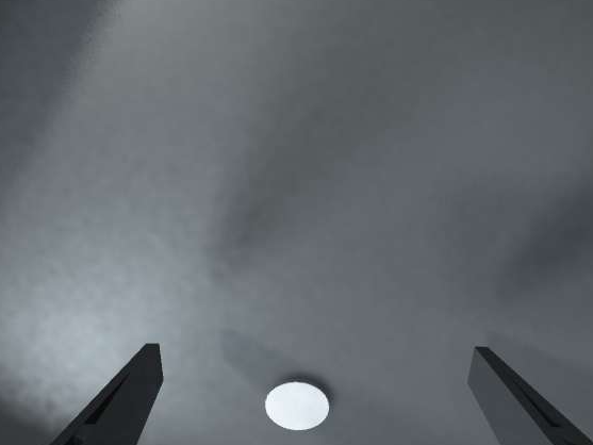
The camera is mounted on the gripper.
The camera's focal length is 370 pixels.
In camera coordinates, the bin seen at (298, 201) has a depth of 100 mm.
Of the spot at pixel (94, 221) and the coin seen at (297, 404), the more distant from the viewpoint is the coin seen at (297, 404).
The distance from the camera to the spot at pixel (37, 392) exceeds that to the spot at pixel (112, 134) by 35 mm.
